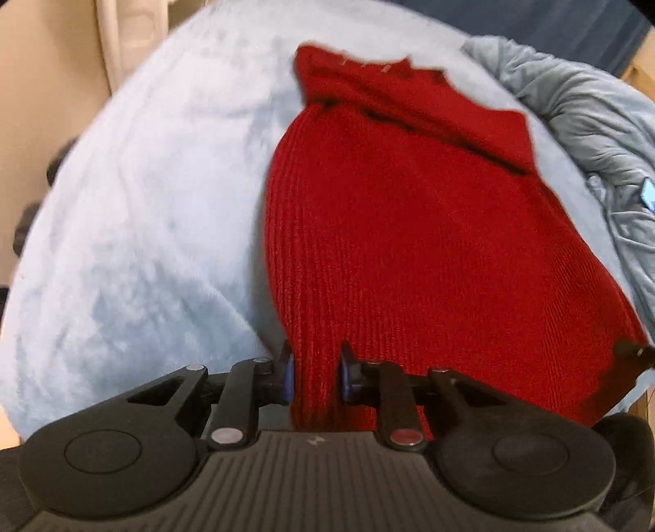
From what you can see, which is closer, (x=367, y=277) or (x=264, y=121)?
(x=367, y=277)

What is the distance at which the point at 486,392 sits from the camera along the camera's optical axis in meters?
0.075

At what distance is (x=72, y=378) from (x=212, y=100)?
1.099 ft

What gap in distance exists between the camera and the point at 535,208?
350mm

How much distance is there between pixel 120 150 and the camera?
255 mm

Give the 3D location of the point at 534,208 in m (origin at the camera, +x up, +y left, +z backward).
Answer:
(0.093, -0.308, -0.351)

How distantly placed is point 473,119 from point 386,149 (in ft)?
0.725

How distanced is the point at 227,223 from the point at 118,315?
116 millimetres

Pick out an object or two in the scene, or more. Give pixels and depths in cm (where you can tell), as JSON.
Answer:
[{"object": "red ribbed knit garment", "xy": [388, 229], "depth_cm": 26.0}, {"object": "pale blue fleece blanket", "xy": [143, 213], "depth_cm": 22.9}, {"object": "crumpled grey-blue cloth", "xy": [594, 135]}]

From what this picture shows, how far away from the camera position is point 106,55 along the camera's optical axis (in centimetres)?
55.2

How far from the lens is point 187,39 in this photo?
1.294 feet

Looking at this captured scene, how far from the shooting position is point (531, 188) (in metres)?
0.375

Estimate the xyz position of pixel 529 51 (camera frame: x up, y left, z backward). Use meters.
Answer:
(0.710, -0.675, -0.599)

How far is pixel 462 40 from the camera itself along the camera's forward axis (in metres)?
0.835

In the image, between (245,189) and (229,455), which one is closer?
(229,455)

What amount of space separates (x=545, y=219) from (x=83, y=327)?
533mm

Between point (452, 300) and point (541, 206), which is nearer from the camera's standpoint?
point (452, 300)

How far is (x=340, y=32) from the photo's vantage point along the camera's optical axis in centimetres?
54.4
